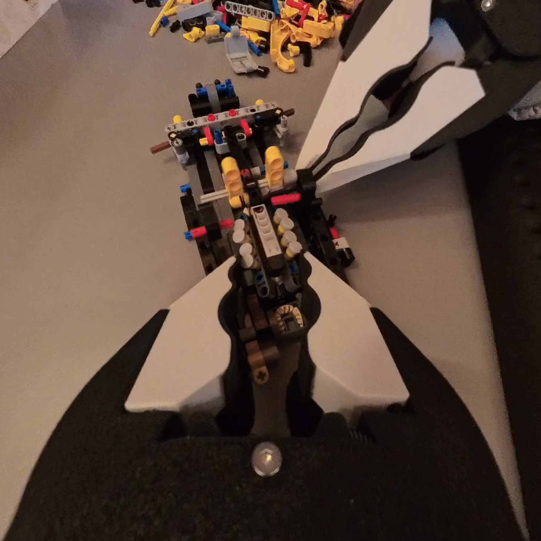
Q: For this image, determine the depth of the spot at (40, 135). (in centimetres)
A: It's roughly 21 cm from the lens.
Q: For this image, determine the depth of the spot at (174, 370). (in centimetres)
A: It's roughly 7 cm from the lens.
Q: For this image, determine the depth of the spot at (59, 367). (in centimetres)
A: It's roughly 14 cm from the lens.
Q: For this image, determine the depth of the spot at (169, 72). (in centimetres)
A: It's roughly 26 cm from the lens.
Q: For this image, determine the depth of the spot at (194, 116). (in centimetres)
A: It's roughly 21 cm from the lens.
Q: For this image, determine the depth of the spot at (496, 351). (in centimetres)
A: It's roughly 16 cm from the lens.
